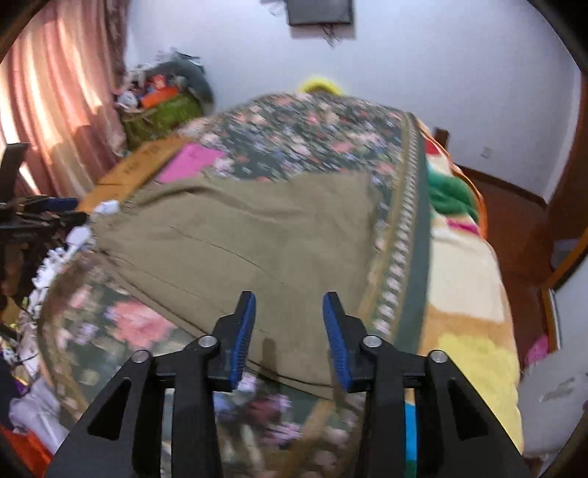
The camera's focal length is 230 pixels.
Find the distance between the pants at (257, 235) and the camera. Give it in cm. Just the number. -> 27.1
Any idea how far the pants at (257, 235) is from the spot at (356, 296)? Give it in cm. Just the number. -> 13.4
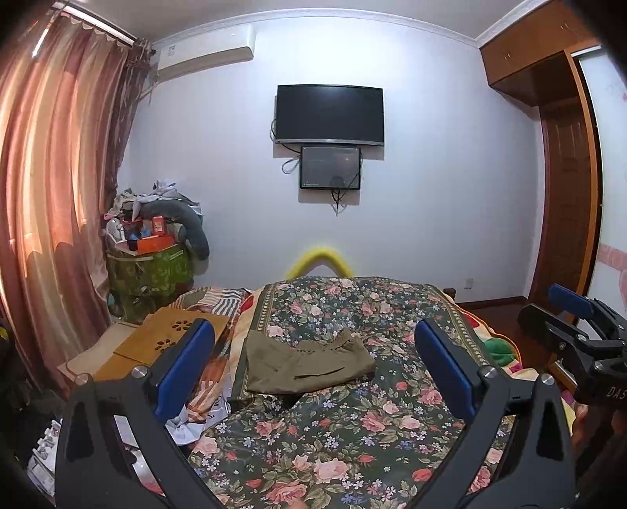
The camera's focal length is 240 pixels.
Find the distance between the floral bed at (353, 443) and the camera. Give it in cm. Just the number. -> 29.2
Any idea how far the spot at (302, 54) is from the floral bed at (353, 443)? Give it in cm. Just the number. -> 206.9
